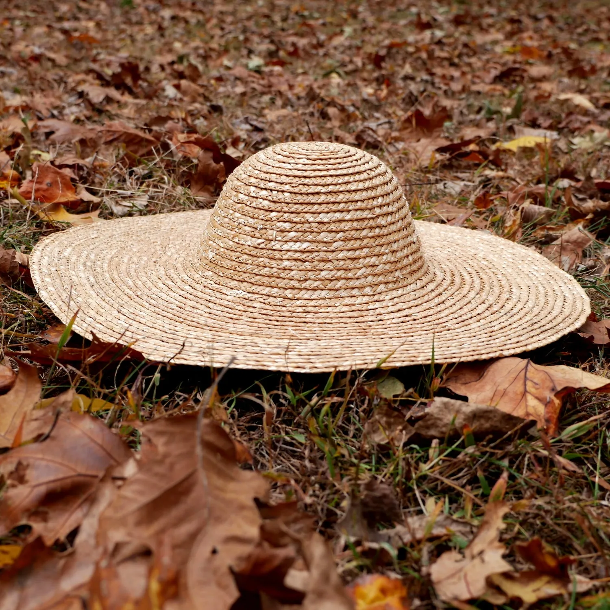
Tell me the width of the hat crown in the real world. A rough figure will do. about 17 cm
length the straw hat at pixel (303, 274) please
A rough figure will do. about 46 cm
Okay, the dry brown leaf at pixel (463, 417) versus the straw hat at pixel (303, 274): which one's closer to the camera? the dry brown leaf
